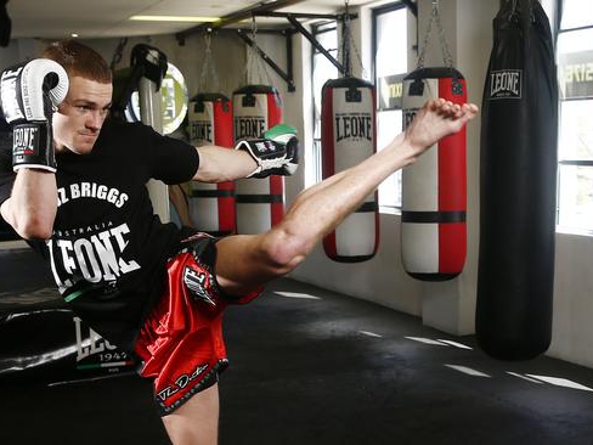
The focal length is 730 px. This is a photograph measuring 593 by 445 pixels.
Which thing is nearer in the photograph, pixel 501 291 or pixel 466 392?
pixel 501 291

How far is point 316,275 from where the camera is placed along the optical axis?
6.59m

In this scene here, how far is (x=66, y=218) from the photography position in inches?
63.7

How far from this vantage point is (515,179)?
2.75 m

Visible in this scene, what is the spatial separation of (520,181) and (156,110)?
153 cm

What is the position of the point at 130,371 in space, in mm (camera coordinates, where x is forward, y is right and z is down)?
(3916, -892, 800)

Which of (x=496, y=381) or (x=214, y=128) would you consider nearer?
(x=496, y=381)

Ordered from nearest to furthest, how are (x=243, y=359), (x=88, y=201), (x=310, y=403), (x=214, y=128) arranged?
1. (x=88, y=201)
2. (x=310, y=403)
3. (x=243, y=359)
4. (x=214, y=128)

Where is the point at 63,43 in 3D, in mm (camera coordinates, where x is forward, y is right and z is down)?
(1583, -505, -389)

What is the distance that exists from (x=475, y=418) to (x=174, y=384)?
1.83 meters

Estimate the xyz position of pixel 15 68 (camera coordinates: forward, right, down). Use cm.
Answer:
(142, -55, -30)

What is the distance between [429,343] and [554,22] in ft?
6.61

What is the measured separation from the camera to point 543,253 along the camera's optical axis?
278cm

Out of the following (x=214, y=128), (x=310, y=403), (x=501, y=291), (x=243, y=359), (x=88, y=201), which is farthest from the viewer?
(x=214, y=128)

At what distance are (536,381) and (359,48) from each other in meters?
3.04

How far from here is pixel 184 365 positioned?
5.90 ft

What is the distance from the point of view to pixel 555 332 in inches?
161

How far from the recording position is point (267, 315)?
5.37 m

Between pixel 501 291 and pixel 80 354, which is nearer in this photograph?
pixel 501 291

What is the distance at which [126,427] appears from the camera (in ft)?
10.5

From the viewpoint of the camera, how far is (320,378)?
12.6 feet

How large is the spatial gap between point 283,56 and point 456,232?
339 centimetres

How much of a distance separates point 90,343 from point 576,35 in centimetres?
311
